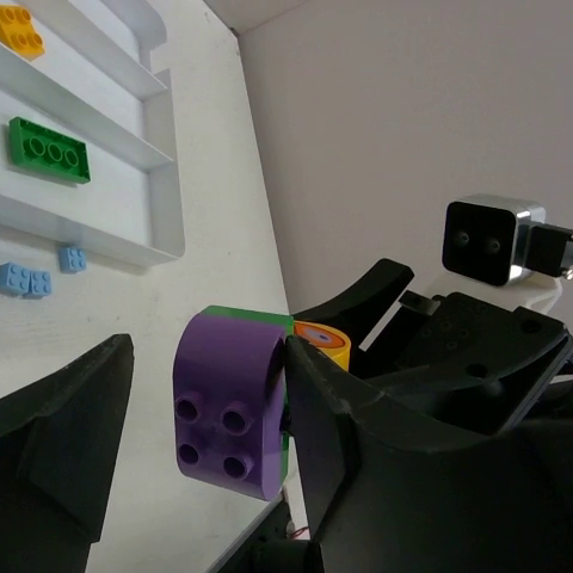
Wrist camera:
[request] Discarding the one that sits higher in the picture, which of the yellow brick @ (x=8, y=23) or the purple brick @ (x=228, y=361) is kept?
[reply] The purple brick.
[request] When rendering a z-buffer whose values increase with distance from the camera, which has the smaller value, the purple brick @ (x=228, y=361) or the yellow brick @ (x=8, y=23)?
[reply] The purple brick.
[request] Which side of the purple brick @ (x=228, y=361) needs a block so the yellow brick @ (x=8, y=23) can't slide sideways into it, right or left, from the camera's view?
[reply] Left.
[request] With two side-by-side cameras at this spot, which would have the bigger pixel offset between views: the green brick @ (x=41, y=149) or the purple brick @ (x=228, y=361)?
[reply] The purple brick.
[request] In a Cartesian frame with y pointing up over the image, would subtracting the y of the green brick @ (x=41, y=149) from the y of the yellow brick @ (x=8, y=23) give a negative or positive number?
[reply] Positive.
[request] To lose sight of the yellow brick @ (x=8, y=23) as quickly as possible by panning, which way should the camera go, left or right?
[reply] Right.
